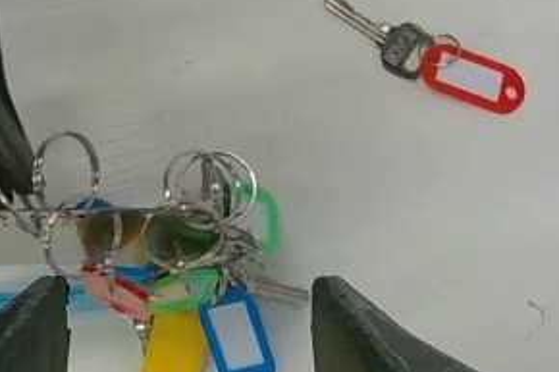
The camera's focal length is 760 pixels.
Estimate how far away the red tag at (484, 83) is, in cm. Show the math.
Real size ≈ 4.8 cm
Edge pixels: (423, 58), (523, 99)
Apparent size = √((523 - 423)² + (99 - 58)²) = 108 px
Distance = focal length · real size / apparent size = 760 · 4.8 / 108 = 33.8 cm
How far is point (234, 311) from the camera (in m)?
0.290
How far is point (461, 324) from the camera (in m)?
0.306
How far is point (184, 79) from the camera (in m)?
0.317
